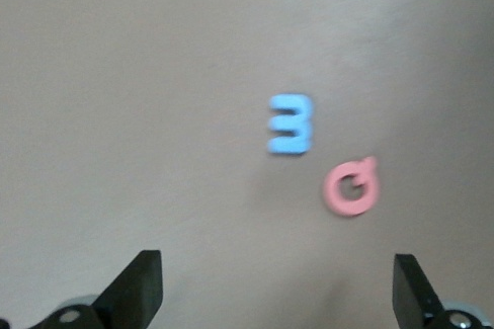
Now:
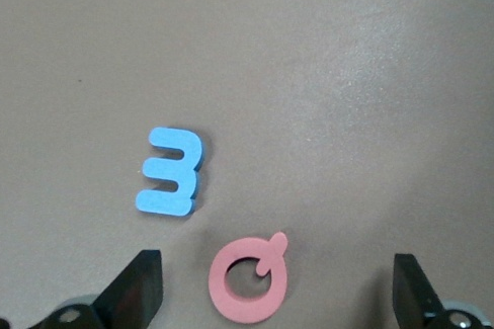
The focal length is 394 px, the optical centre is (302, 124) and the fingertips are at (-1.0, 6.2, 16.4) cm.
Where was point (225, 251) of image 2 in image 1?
[333, 172]
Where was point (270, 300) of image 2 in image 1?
[368, 198]
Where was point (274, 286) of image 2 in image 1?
[370, 190]
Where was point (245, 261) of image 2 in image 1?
[348, 177]
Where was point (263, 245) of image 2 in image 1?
[359, 165]
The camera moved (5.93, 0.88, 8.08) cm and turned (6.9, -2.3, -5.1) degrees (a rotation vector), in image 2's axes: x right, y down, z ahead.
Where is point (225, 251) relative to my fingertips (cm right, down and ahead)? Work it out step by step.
In image 1: (333, 172)
Lens distortion: small
Corrected for the turn = (333, 172) rotated by (-6.9, 2.3, 5.1) degrees = (343, 225)
Parallax in x = 343 - 225 = 118 px
Pixels from centre = 343 - 302 = 41 px
Depth = (focal length × move right - pixels from centre × move ahead) / parallax = (394 × 5.93 - 41 × 8.08) / 118 = (2336.42 - 331.28) / 118 = 2005.14 / 118 = 17.0 cm
Right of the camera = (x - centre x) × depth / focal length = (225 - 302) × 17.0 / 394 = -3.3 cm
Down from the camera = (y - centre y) × depth / focal length = (251 - 124) × 17.0 / 394 = 5.5 cm
From the fingertips = (right, down, depth) - fingertips = (-3.3, 5.5, 17.0) - (-1.0, 6.2, 16.4) = (-2.3, -0.7, 0.6) cm
Would closing now pinch that exact spot? maybe
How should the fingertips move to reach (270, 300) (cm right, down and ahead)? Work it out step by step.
In image 1: (368, 198)
Lens distortion: small
Corrected for the turn = (368, 198) rotated by (-6.9, 2.3, 5.1) degrees = (377, 256)
Parallax in x = 377 - 270 = 107 px
Pixels from centre = 377 - 302 = 75 px
Depth = (focal length × move right - pixels from centre × move ahead) / parallax = (394 × 5.93 - 75 × 8.08) / 107 = (2336.42 - 606) / 107 = 1730.42 / 107 = 16.2 cm
Right of the camera = (x - centre x) × depth / focal length = (270 - 302) × 16.2 / 394 = -1.3 cm
Down from the camera = (y - centre y) × depth / focal length = (300 - 124) × 16.2 / 394 = 7.2 cm
From the fingertips = (right, down, depth) - fingertips = (-1.3, 7.2, 16.2) - (-1.0, 6.2, 16.4) = (-0.3, 1.0, -0.2) cm
Would closing now pinch that exact spot? maybe
